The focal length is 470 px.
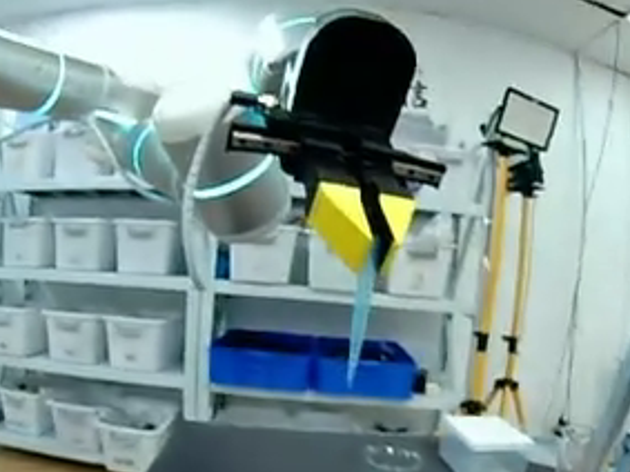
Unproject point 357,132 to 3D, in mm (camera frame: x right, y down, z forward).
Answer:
(25, -64, 281)

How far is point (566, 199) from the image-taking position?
251.5 cm

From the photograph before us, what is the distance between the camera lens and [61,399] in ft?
6.331

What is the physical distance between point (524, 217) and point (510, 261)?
0.429 meters

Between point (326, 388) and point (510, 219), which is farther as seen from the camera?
point (510, 219)

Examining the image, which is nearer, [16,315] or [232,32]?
[16,315]

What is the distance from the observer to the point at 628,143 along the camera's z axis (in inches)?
101.19

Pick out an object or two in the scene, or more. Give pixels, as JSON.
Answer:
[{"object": "tube", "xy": [359, 321]}]

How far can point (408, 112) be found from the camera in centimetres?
251.8

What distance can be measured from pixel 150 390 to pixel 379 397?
113.3cm

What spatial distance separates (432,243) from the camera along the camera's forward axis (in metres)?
1.799

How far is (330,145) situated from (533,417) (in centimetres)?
268.5

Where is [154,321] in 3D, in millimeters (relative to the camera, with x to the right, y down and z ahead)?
(-684, 345, 1899)

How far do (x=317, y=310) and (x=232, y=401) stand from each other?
64.8 cm

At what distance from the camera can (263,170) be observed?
45.0 centimetres

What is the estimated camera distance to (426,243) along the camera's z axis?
5.938 feet

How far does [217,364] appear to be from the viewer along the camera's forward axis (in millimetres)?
1835

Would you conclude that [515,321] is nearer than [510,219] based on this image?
Yes
